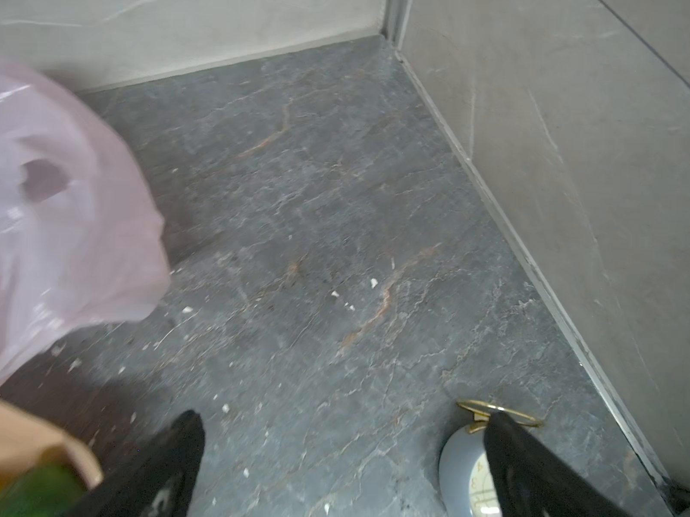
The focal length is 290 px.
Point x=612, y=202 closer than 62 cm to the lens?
yes
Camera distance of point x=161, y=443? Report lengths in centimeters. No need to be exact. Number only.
8
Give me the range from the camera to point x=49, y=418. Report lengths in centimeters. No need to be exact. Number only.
27
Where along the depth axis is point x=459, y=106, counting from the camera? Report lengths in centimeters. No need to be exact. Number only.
46
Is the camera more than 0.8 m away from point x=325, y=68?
no
